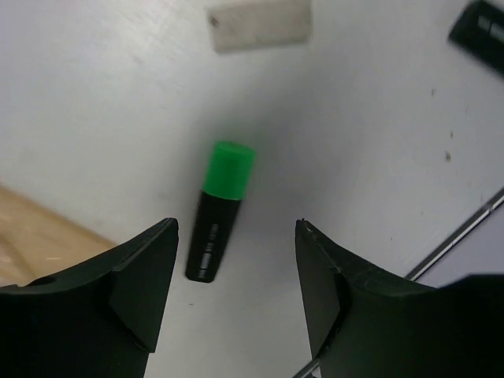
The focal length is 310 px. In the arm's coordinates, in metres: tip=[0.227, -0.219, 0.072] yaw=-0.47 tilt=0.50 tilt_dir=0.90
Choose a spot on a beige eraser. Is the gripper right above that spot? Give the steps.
Beige eraser: pixel (260, 24)
Where the gripper would land: (230, 193)
Offset right in the image: about 0.016 m
Offset up in the image: about 0.091 m
Image right, in the arm's axes = (cos(yaw), sin(yaw)) = (cos(-0.47), sin(-0.47)) = (0.892, -0.453)
Image up, in the arm's axes = (-sin(yaw), cos(yaw)) = (0.453, 0.892)
Move = offset right * image right + offset up * image up = 0.016 * (0.892, -0.453) + 0.091 * (0.453, 0.892) = (0.055, 0.074) m
Goal = tip + move = (0.227, -0.219) + (0.055, 0.074) = (0.282, -0.145) m
Length of the move = sqrt(0.055^2 + 0.074^2) = 0.092 m
Lined up (within 0.02 m)? 0.092 >= 0.02, so no
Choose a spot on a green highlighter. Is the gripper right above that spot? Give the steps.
Green highlighter: pixel (220, 209)
Where the gripper would land: (230, 193)
Offset right in the image: about -0.007 m
Offset up in the image: about -0.011 m
Image right, in the arm's axes = (cos(yaw), sin(yaw)) = (cos(-0.47), sin(-0.47)) = (0.892, -0.453)
Image up, in the arm's axes = (-sin(yaw), cos(yaw)) = (0.453, 0.892)
Move = offset right * image right + offset up * image up = -0.007 * (0.892, -0.453) + (-0.011) * (0.453, 0.892) = (-0.011, -0.007) m
Goal = tip + move = (0.227, -0.219) + (-0.011, -0.007) = (0.216, -0.226) m
Length of the move = sqrt((-0.011)^2 + (-0.007)^2) = 0.013 m
Lined up (within 0.02 m)? 0.013 < 0.02, so yes
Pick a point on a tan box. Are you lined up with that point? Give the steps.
Tan box: pixel (35, 240)
Where the gripper would land: (230, 193)
Offset right in the image: about -0.133 m
Offset up in the image: about -0.037 m
Image right, in the arm's axes = (cos(yaw), sin(yaw)) = (cos(-0.47), sin(-0.47)) = (0.892, -0.453)
Image up, in the arm's axes = (-sin(yaw), cos(yaw)) = (0.453, 0.892)
Move = offset right * image right + offset up * image up = -0.133 * (0.892, -0.453) + (-0.037) * (0.453, 0.892) = (-0.135, 0.027) m
Goal = tip + move = (0.227, -0.219) + (-0.135, 0.027) = (0.092, -0.192) m
Length of the move = sqrt((-0.135)^2 + 0.027^2) = 0.138 m
Lined up (within 0.02 m)? 0.138 >= 0.02, so no
